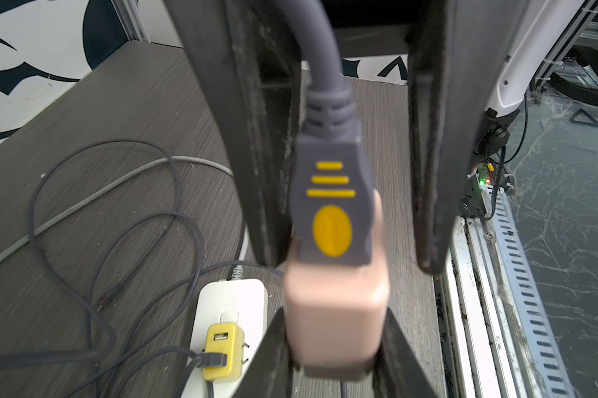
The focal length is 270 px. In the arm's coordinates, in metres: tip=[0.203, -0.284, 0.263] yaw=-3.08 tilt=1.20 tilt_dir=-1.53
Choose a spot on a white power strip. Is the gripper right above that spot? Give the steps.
White power strip: at (235, 300)
Spot straight below the gripper: (314, 391)
Gap right in the image ≈ -0.092 m
Gap up in the image ≈ 0.074 m
Image right, in the arm's axes = (cos(yaw), sin(yaw)) = (cos(-3.08), sin(-3.08)) = (-0.998, -0.062)
Image up, in the arm's axes = (-sin(yaw), cos(yaw)) = (0.062, -0.998)
Move = gap right · image right + gap up · image up = -0.092 · (-0.998, -0.062) + 0.074 · (0.062, -0.998) = (0.096, -0.068) m
New position = tip + move = (0.203, -0.284) + (0.096, -0.068) = (0.299, -0.352) m
Distance to move = √(0.096² + (-0.068)²) = 0.118 m
Lined up (within 0.02 m)? 0.118 ≥ 0.02, so no
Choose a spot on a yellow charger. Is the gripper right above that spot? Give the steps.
Yellow charger: at (224, 342)
Spot straight below the gripper: (314, 391)
Gap right in the image ≈ -0.082 m
Gap up in the image ≈ 0.027 m
Image right, in the arm's axes = (cos(yaw), sin(yaw)) = (cos(-3.08), sin(-3.08)) = (-0.998, -0.062)
Image up, in the arm's axes = (-sin(yaw), cos(yaw)) = (0.062, -0.998)
Move = gap right · image right + gap up · image up = -0.082 · (-0.998, -0.062) + 0.027 · (0.062, -0.998) = (0.084, -0.022) m
New position = tip + move = (0.203, -0.284) + (0.084, -0.022) = (0.287, -0.306) m
Distance to move = √(0.084² + (-0.022)²) = 0.087 m
Lined up (within 0.02 m)? 0.087 ≥ 0.02, so no
